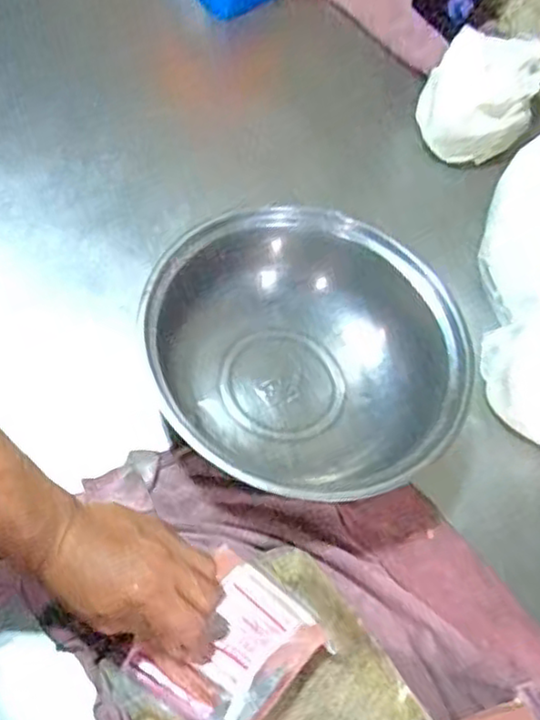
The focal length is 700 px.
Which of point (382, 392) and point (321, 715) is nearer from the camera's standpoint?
point (321, 715)

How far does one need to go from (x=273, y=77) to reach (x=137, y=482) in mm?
585

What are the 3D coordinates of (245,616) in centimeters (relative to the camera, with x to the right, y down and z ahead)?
(-1.9, 19.4, 51.0)

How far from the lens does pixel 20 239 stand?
2.373 ft

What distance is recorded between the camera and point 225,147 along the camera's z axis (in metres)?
0.93

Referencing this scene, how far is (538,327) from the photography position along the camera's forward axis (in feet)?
2.43

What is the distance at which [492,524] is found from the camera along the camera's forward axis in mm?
662

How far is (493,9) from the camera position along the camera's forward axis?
0.91 meters

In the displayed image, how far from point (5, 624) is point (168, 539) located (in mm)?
176

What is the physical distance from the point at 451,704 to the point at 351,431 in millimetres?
233

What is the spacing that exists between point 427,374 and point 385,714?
0.28 metres

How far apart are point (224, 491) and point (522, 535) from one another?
271 mm

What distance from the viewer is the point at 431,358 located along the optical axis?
2.061 ft

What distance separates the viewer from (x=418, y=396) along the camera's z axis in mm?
623

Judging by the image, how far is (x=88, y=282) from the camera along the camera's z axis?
2.304 ft

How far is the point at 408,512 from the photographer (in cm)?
64.2

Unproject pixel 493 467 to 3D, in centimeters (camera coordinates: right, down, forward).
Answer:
(20.2, 10.4, 68.6)

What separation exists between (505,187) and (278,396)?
326 millimetres

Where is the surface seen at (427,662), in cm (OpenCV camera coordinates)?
(12.5, 24.7, 57.2)
